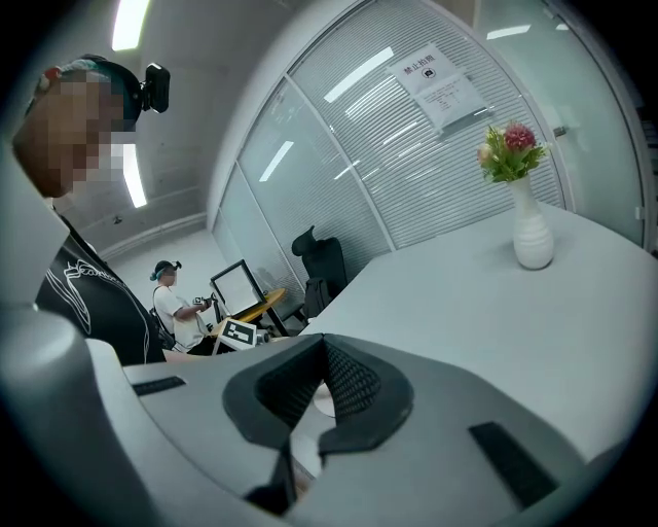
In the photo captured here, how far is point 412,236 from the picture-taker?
877mm

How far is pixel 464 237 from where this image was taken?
0.55 m

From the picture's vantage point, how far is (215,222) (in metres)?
2.73

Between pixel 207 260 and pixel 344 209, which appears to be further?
pixel 207 260

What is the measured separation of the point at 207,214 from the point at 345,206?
131.97 inches

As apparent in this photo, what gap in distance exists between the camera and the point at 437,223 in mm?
764

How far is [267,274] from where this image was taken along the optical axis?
214.0cm

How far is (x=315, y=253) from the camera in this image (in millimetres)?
1264

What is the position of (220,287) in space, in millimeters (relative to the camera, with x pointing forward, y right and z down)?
(1331, -1045, 269)

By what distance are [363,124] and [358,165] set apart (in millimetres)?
265

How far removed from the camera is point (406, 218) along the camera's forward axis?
0.86 m

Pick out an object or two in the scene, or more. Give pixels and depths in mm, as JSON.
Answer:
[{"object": "plate", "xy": [322, 405], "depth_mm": 281}]

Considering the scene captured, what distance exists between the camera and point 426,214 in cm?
78.5

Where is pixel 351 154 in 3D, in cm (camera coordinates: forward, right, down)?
(88.8, 15.1, -68.1)

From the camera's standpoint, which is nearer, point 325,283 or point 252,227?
point 325,283

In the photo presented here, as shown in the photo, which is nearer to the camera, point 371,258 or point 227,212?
point 371,258

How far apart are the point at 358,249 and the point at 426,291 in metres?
0.76

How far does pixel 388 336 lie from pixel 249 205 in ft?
6.60
